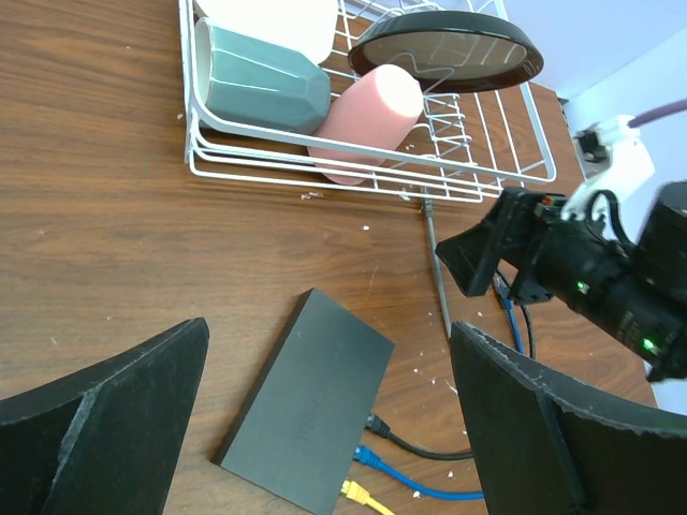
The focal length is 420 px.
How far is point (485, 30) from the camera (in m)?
0.356
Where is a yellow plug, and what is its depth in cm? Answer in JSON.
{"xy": [351, 488], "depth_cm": 34.6}
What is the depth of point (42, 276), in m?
0.289
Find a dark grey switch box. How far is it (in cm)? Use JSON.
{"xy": [292, 439], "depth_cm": 32.3}
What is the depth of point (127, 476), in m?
0.094
